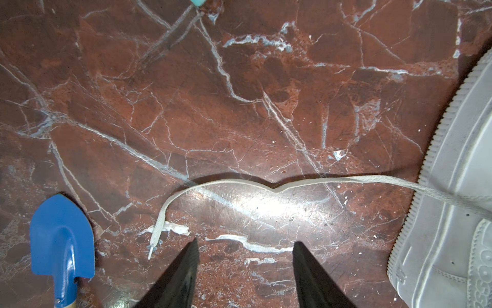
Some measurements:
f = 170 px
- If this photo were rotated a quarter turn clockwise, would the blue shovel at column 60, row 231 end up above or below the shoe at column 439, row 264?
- above
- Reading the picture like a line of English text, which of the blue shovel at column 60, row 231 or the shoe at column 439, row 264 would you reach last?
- the shoe
